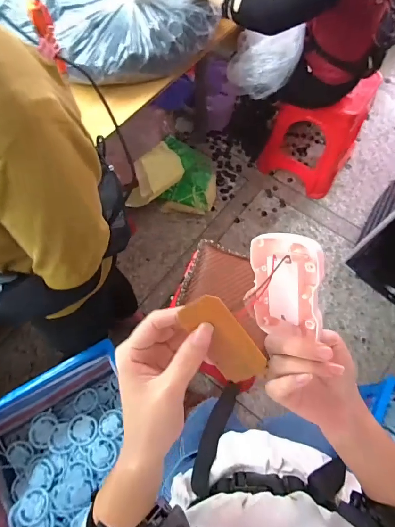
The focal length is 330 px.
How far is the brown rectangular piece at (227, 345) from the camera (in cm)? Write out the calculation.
Endpoints: (191, 302), (253, 377)
Real size ≈ 7.2 cm
Size in pixels = √((253 − 191)² + (377 − 302)²) = 97 px
Distance = focal length × real size ÷ size in pixels = 330 × 7.2 ÷ 97 = 24.5 cm
